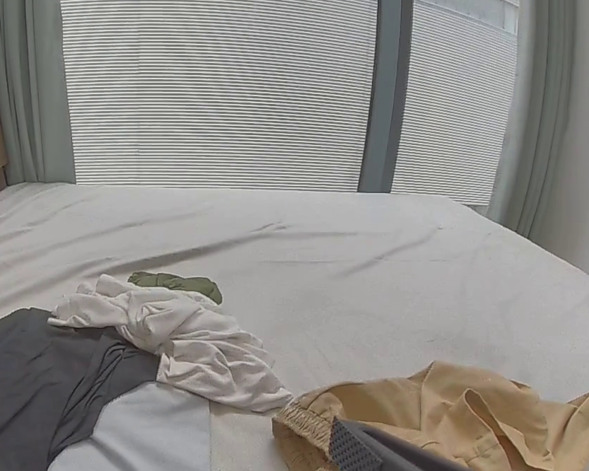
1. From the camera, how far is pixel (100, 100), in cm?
125.5 cm
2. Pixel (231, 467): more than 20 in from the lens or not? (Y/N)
N
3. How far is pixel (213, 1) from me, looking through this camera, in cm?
131.7 cm
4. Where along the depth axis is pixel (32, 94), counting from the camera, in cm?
100.9 cm
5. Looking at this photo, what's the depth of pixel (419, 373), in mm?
528 mm
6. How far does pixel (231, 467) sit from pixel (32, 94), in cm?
130.7 cm
